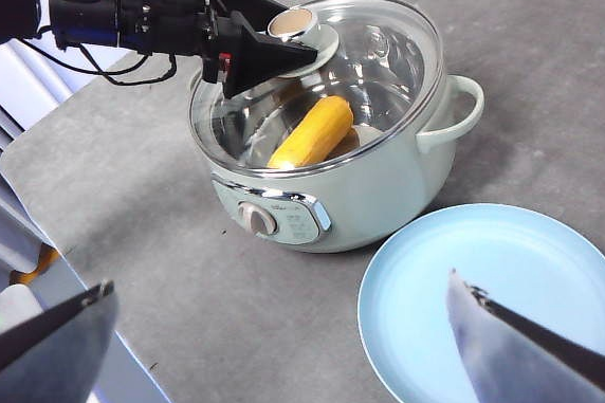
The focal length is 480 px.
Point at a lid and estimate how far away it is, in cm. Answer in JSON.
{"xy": [385, 66], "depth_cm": 47.6}
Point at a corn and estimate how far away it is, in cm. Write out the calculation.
Position in the image: (326, 124)
Endpoints: (297, 125), (329, 152)
Size in pixels = √((329 - 297)² + (152 - 125)²) = 42 px
Physical size ≈ 4.1 cm
Depth = focal length × physical size / size in pixels = 480 × 4.1 / 42 = 46.9 cm
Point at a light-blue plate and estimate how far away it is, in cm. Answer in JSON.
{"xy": [535, 266], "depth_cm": 39.6}
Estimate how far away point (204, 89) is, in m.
0.48
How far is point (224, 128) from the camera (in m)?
0.47
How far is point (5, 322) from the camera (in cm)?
58.1
